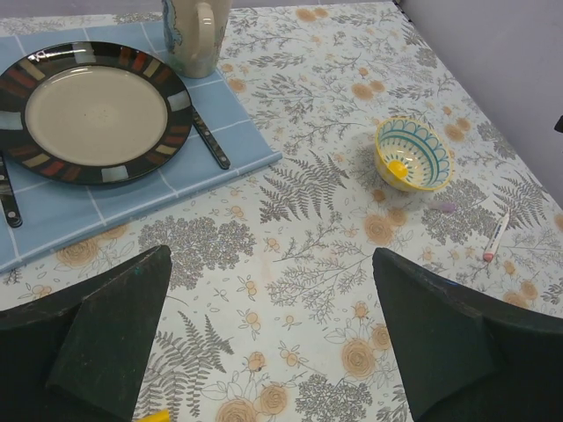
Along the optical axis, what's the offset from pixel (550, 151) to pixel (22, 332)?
-22.0 inches.
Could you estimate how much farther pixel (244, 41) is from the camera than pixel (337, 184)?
3.5 inches.
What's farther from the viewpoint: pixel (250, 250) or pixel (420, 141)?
Pixel (420, 141).
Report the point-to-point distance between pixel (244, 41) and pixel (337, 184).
11.7 inches.
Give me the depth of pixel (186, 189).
15.9 inches.
